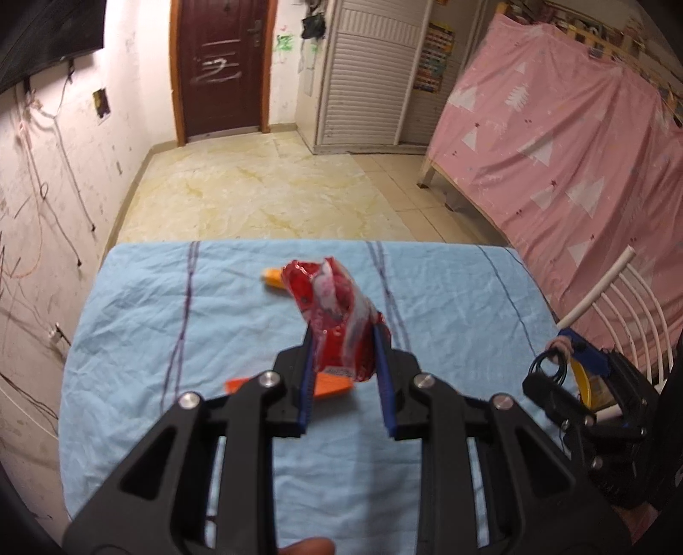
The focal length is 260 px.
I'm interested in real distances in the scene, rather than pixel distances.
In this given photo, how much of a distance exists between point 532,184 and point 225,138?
8.007ft

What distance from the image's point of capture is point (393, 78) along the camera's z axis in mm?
1649

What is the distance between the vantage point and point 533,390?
0.11 metres

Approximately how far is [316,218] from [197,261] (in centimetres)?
126.7

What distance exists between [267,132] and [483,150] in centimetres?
191.0

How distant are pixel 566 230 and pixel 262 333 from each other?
140.9 centimetres

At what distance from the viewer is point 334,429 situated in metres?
0.17

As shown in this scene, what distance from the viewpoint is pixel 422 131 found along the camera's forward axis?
7.220 ft

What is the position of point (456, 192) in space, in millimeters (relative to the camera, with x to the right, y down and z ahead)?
(811, -563, 1747)

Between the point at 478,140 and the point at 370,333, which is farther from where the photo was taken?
the point at 478,140

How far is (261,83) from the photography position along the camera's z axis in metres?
1.83

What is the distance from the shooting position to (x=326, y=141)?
1.95 m

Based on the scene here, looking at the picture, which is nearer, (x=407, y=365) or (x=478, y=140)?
(x=407, y=365)

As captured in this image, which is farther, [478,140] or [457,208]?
[457,208]

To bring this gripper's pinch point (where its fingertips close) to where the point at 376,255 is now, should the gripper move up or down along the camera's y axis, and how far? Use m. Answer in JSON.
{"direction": "up", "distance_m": 0.051}

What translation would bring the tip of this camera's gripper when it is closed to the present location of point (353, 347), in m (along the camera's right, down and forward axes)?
(0.003, -0.004, -0.030)

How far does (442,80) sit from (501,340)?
2459 millimetres

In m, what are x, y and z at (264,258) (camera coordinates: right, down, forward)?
(-0.085, -0.012, 0.268)

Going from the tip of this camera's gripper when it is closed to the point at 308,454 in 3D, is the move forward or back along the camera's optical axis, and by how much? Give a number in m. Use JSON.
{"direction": "forward", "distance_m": 0.026}

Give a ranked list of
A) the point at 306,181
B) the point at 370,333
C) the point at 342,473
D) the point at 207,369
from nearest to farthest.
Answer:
the point at 370,333, the point at 342,473, the point at 207,369, the point at 306,181

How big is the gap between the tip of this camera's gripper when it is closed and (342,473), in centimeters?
11.6

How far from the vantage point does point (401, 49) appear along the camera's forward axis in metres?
1.45

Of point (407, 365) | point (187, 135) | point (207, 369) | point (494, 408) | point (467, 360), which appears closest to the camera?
point (494, 408)

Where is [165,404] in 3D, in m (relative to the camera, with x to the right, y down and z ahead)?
(-0.145, 0.108, 0.154)

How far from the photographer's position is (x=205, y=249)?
262 mm

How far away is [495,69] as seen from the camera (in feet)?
3.44

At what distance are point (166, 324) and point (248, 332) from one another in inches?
3.24
